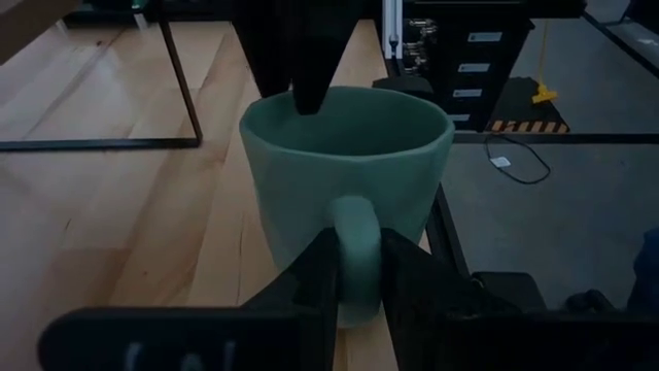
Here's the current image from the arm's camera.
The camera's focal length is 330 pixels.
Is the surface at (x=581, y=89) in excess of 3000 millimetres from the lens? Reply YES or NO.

NO

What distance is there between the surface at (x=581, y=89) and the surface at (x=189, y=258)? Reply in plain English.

The distance separating the surface at (x=581, y=89) and the surface at (x=189, y=258) is roughly 2259 millimetres.

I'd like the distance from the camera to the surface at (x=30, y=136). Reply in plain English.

The surface at (x=30, y=136) appears at a camera distance of 294 millimetres.

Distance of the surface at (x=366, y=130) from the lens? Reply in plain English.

The distance between the camera and the surface at (x=366, y=130) comes out to 184 millimetres.

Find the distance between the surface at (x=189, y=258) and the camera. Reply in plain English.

The surface at (x=189, y=258) has a depth from the camera of 217 millimetres.

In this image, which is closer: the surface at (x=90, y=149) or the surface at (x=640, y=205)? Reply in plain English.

Depth-wise, of the surface at (x=90, y=149) and the surface at (x=640, y=205), the nearer is the surface at (x=90, y=149).

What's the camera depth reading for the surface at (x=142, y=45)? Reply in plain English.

Looking through the camera, the surface at (x=142, y=45) is about 408 millimetres away.

